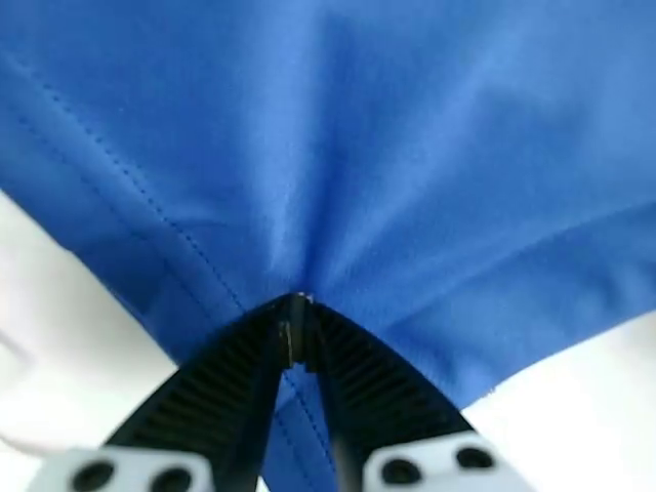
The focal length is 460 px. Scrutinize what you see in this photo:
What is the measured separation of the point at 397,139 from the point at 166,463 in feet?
0.282

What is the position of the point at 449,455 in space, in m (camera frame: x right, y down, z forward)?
(0.021, 0.034, 0.075)

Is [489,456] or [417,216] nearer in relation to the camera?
[489,456]

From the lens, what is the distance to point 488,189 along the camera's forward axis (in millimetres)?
123

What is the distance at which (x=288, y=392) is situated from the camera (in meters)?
0.131

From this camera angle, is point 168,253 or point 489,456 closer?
point 489,456

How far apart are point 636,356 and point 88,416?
15.3 cm

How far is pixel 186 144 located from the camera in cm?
11.0

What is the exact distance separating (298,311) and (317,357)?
17 millimetres

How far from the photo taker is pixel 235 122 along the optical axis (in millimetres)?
110

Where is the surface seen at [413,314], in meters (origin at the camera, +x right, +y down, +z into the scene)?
(0.028, 0.021, 0.134)

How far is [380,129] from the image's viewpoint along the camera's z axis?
0.116 meters

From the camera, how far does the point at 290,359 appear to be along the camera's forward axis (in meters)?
0.119

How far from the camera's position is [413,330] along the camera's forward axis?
0.135 meters

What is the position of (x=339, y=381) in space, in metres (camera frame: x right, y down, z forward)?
(0.005, 0.028, 0.094)

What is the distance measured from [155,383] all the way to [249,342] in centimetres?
3.3

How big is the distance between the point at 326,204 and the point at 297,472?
0.265 ft

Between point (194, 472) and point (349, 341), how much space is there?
0.045m

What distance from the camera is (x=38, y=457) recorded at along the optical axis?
5.21 inches

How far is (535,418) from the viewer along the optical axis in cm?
14.8

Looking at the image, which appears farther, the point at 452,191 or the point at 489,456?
the point at 452,191
